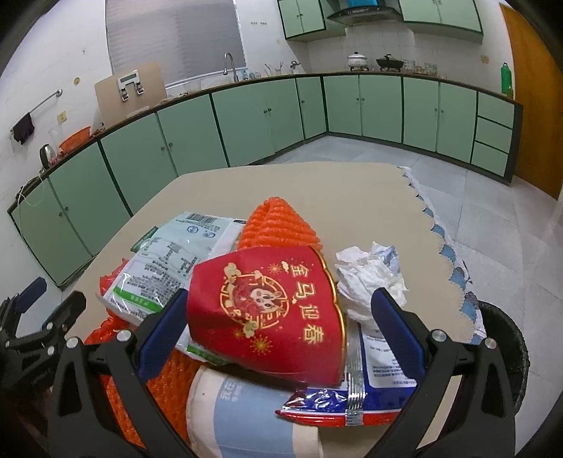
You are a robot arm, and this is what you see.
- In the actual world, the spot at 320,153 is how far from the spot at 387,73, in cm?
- 107.4 centimetres
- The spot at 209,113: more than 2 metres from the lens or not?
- no
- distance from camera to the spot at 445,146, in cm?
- 140.3 centimetres
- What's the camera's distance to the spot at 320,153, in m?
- 1.869 metres
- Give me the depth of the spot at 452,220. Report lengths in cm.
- 91.4 centimetres
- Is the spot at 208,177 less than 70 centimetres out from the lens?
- yes
